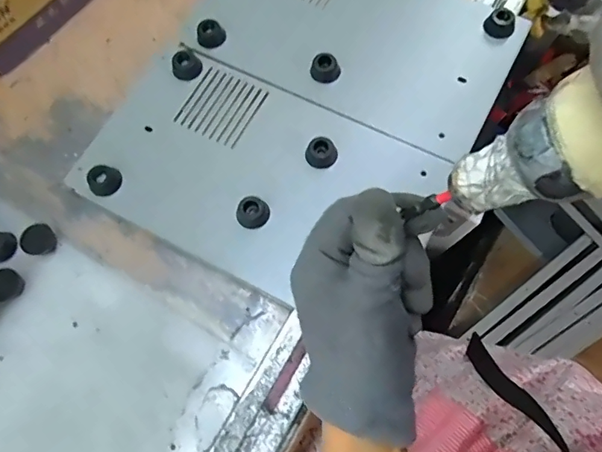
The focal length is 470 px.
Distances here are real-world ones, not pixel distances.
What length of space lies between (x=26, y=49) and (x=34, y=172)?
0.382ft

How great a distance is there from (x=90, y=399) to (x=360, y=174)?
0.256 m

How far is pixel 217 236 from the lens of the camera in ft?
1.164

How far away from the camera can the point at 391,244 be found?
0.737 feet

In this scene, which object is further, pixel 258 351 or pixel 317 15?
pixel 317 15

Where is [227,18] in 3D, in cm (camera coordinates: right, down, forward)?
(-6.5, -18.3, 41.8)

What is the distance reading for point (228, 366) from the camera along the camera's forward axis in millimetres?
338

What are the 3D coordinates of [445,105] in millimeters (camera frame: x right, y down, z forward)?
(117, -97, 381)

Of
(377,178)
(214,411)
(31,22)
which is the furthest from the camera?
(31,22)

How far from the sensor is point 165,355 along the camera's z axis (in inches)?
13.53

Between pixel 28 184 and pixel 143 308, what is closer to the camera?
pixel 143 308

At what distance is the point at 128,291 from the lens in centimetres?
35.9

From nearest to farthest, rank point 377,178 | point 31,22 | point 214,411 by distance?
point 214,411, point 377,178, point 31,22

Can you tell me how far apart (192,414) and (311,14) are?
13.34 inches

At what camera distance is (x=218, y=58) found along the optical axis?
403 mm

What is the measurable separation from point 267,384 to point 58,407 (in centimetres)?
14.6

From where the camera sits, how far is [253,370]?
0.336m

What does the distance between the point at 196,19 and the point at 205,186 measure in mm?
168

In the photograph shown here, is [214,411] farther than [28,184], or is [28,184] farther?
[28,184]

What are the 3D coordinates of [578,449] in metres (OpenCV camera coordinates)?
(0.208, 0.167, 0.351)

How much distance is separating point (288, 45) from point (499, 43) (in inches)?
6.94

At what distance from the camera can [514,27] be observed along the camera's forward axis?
392 millimetres

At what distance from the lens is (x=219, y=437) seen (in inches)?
12.72
